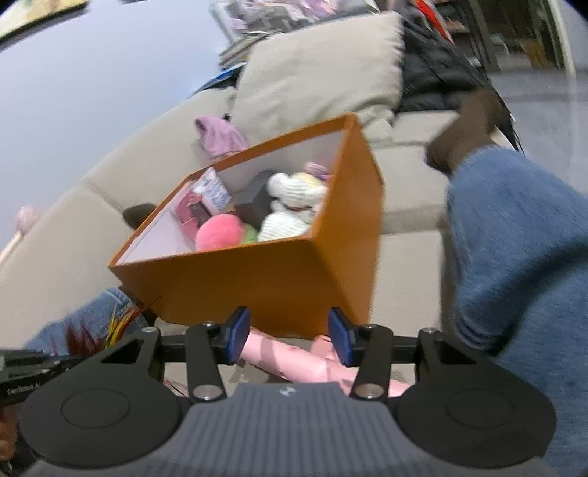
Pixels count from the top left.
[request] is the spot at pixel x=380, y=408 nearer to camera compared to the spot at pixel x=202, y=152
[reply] yes
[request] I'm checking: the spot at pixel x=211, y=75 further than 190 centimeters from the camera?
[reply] no
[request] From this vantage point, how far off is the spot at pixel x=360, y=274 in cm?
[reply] 20.8
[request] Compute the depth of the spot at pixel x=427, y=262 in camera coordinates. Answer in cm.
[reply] 25.4
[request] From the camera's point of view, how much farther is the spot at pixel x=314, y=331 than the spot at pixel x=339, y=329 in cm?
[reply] 12.1
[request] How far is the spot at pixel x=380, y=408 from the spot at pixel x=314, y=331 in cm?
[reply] 17.9
